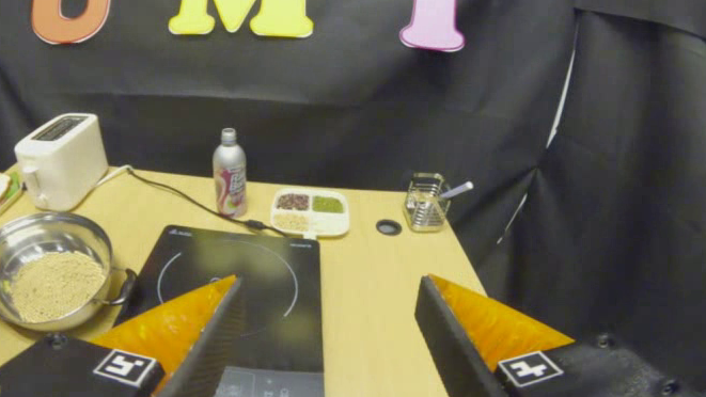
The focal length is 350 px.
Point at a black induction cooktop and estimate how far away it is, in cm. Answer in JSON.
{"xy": [270, 380], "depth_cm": 30.1}
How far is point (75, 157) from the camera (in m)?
0.59
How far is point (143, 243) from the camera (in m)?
0.55
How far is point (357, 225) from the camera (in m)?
0.67
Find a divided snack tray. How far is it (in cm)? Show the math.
Pixel: (309, 211)
Edge pixels: (270, 212), (348, 212)
Apparent span = 348 - 270 = 78 px
True span: about 15.8 cm
Distance = focal length * true span / apparent span = 350 * 15.8 / 78 = 70.9 cm
